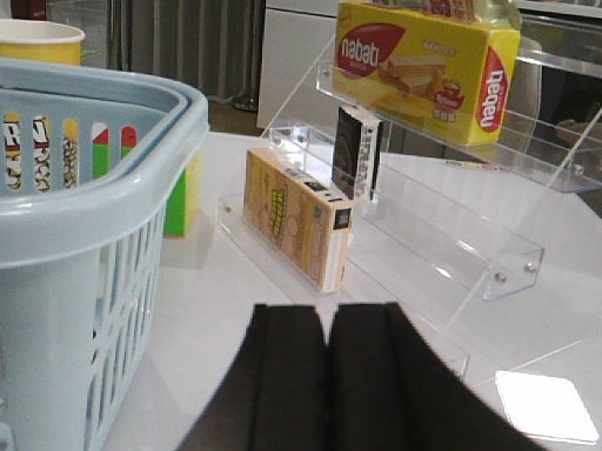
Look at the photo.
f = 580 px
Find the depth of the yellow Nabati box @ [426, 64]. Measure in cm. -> The depth is 47.4 cm.
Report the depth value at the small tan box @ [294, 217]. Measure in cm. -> 51.9 cm, roughly.
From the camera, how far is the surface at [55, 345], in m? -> Looks like 0.235 m.
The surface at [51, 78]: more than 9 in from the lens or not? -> Yes.
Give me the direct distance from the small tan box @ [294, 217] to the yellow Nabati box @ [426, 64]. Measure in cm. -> My estimate is 17.5 cm.
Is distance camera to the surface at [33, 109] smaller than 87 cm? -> Yes.
